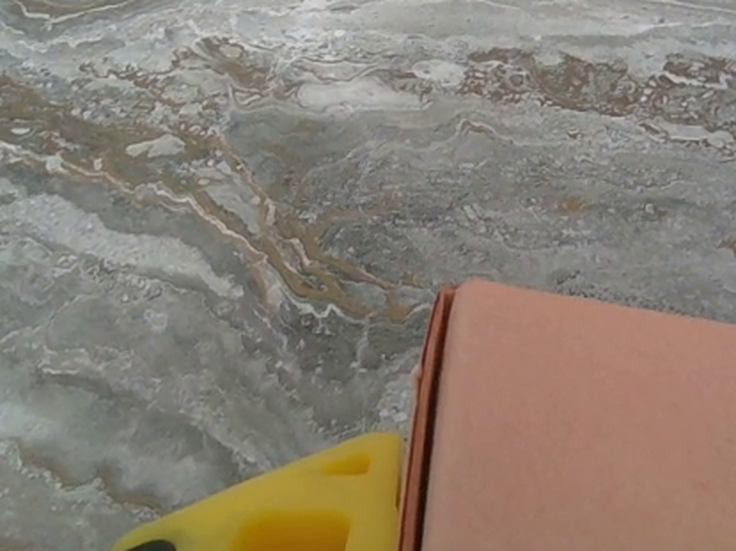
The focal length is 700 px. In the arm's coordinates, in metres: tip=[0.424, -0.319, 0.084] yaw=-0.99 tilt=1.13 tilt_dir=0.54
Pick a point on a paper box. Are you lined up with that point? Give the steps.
Paper box: at (683, 477)
Where the gripper would land if lowered straight down: (417, 473)
Gap right in the picture ~ 0.020 m
Gap up in the picture ~ -0.011 m
Picture right, in the arm's axes = (cos(yaw), sin(yaw)) = (cos(-0.99), sin(-0.99)) = (0.549, -0.836)
Picture up, in the arm's axes = (-sin(yaw), cos(yaw)) = (0.836, 0.549)
Move = gap right * picture right + gap up * picture up = 0.020 * (0.549, -0.836) + (-0.011) * (0.836, 0.549) = (0.002, -0.023) m
New position = tip + move = (0.424, -0.319) + (0.002, -0.023) = (0.426, -0.342) m
Distance to move = sqrt(0.002**2 + (-0.023)**2) = 0.023 m
Lined up (within 0.02 m)? 0.023 >= 0.02, so no
